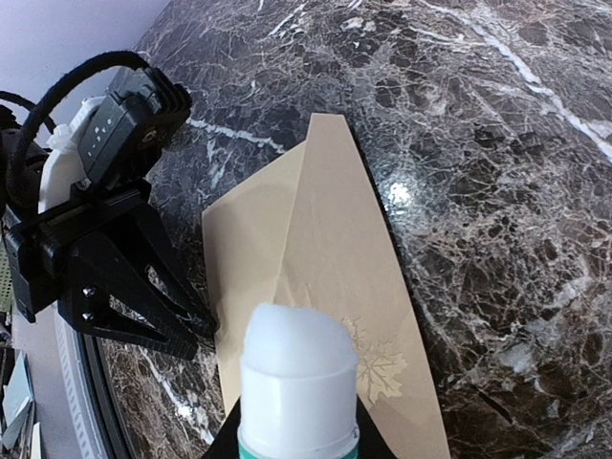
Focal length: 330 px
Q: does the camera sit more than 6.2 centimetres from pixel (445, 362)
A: Yes
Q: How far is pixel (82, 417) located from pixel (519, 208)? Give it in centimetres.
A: Around 38.7 centimetres.
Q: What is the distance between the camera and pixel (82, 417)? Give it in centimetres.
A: The depth is 24.6 centimetres.
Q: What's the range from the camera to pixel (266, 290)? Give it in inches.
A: Looks like 6.1 inches.
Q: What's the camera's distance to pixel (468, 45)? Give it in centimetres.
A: Looks like 13.0 centimetres.
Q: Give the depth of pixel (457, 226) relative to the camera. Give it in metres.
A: It's 0.116 metres away.
